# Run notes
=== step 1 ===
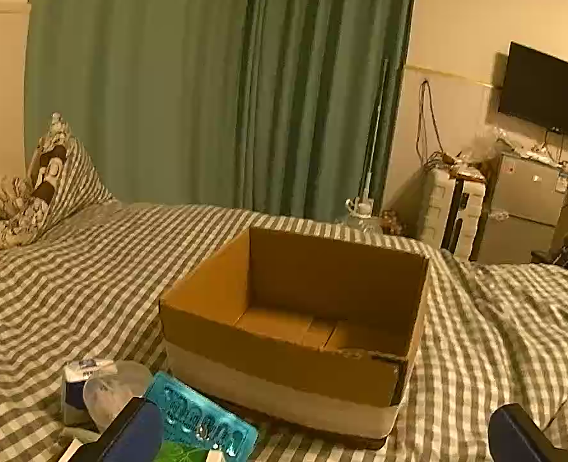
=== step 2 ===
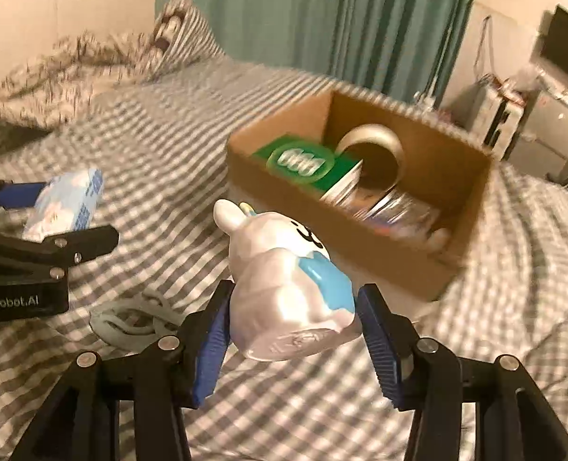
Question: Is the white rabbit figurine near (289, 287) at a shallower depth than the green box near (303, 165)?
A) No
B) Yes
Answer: B

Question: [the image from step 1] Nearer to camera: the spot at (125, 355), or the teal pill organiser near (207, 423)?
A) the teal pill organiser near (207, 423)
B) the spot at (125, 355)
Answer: A

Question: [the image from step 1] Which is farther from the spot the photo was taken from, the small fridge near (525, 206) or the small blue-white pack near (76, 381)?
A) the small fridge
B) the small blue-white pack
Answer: A

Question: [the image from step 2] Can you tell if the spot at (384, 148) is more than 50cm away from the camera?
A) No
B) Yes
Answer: A

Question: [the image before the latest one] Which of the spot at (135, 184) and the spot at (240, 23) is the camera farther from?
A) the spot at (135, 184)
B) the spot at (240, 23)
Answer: B

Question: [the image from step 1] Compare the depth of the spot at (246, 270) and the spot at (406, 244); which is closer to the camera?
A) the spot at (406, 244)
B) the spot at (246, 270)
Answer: B

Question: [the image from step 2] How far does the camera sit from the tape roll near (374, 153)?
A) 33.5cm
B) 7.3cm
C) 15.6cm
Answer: A

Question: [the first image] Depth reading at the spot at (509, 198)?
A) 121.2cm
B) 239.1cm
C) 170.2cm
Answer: C

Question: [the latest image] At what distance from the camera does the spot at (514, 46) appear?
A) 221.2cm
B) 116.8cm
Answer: B

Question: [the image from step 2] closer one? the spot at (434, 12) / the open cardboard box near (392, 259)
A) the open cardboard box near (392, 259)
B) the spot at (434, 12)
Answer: A

